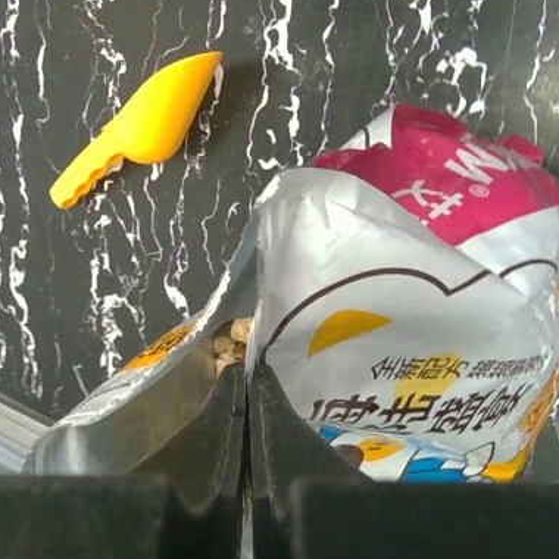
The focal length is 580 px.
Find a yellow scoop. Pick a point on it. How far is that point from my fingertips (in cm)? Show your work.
Where the fingertips would meet: pixel (249, 379), depth: about 14.9 cm
Yellow scoop: pixel (144, 134), depth: about 42.2 cm
Ahead = object depth - fingertip depth = 42.2 - 14.9 = 27.3 cm
Right of the fingertips: about -7.9 cm
Down from the fingertips: about -14.3 cm
Total distance = sqrt(ahead^2 + right^2 + down^2) = sqrt(27.3^2 + (-7.9)^2 + (-14.3)^2) = 31.8 cm
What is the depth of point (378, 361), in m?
0.181
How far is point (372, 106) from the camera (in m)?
0.389
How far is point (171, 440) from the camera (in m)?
0.094
